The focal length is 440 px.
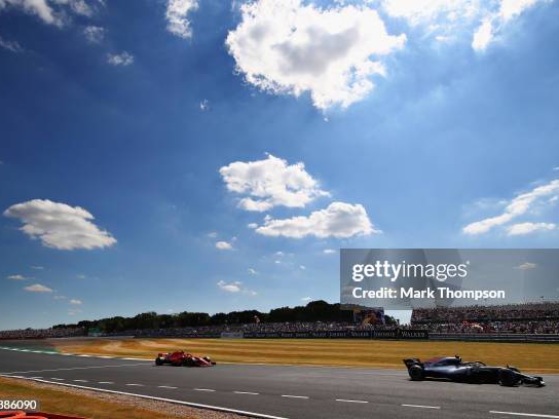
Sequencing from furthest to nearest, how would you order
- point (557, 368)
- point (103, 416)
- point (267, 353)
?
point (267, 353), point (557, 368), point (103, 416)

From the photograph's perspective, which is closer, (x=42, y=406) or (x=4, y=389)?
(x=42, y=406)

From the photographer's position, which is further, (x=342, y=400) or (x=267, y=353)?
(x=267, y=353)

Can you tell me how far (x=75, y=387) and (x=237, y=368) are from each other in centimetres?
1041

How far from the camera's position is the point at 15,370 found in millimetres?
28015

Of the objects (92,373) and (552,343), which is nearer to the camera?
(92,373)

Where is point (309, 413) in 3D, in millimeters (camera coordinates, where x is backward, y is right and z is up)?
(-12136, 847, -5696)

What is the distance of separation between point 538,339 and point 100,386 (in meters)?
43.2

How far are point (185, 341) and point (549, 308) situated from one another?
198 feet

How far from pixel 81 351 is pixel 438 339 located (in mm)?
40597

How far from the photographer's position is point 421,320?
77992 millimetres

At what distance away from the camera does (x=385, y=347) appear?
44.1 meters

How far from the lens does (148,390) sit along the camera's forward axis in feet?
57.9

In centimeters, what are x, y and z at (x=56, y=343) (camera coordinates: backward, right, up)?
(-6870, -3506, -2110)

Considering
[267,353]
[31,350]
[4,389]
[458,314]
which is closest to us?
[4,389]

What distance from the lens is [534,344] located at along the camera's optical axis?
42873 mm

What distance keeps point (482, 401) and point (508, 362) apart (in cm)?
1818

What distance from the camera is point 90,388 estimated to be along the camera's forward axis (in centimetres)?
1846

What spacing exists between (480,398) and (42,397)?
15.1m

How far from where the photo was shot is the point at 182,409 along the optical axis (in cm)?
1334

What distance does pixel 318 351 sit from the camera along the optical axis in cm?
4174

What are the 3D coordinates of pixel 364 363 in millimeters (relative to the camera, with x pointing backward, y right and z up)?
(-30311, 5915, -10733)

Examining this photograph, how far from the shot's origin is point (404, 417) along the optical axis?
11.2 meters
